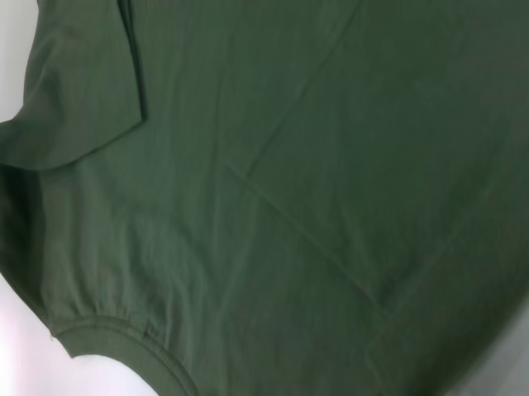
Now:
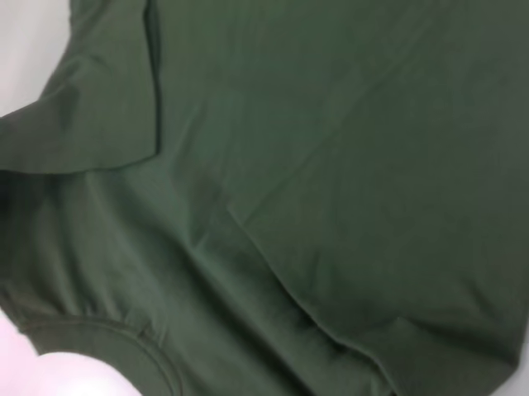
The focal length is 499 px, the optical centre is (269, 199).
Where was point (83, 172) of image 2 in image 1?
[75, 156]
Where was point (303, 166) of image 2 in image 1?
[305, 94]
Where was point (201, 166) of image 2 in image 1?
[192, 122]
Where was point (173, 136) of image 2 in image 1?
[158, 95]
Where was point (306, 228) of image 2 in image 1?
[319, 168]
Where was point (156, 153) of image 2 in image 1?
[143, 120]
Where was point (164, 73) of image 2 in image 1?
[138, 27]
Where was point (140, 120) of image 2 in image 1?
[122, 85]
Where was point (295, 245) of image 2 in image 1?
[309, 190]
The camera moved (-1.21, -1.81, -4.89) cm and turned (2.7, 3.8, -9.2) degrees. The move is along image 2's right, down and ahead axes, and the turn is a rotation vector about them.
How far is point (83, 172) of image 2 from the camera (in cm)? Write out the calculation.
In image 1: (75, 156)
Lens distortion: small
Without the rotation = (75, 156) rotated by (-2.7, -3.8, 9.2) degrees = (45, 145)
Parallax in x = 45 - 83 = -38 px
Pixels from centre = 45 - 269 = -224 px
Depth = (focal length · move right - pixels from centre · move ahead) / parallax = (499 · (-1.21) - (-224) · (-4.89)) / (-38) = (-603.79 - 1095.36) / (-38) = -1699.15 / (-38) = 44.7 cm
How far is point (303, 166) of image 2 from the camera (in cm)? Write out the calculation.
In image 1: (305, 94)
Lens distortion: small
Without the rotation = (305, 94) rotated by (-2.7, -3.8, 9.2) degrees = (286, 123)
Parallax in y = 123 - 166 = -43 px
Pixels from centre = 123 - 199 = -76 px
Depth = (focal length · move down - pixels from centre · move ahead) / parallax = (499 · (-1.81) - (-76) · (-4.89)) / (-43) = (-903.19 - 371.64) / (-43) = -1274.83 / (-43) = 29.6 cm
